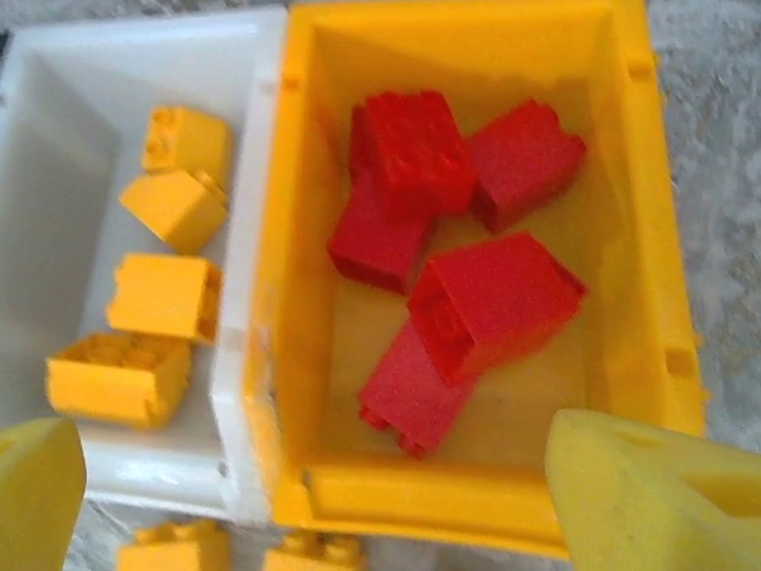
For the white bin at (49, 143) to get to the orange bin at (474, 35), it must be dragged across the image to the right.
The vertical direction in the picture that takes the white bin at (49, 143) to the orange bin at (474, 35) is up.
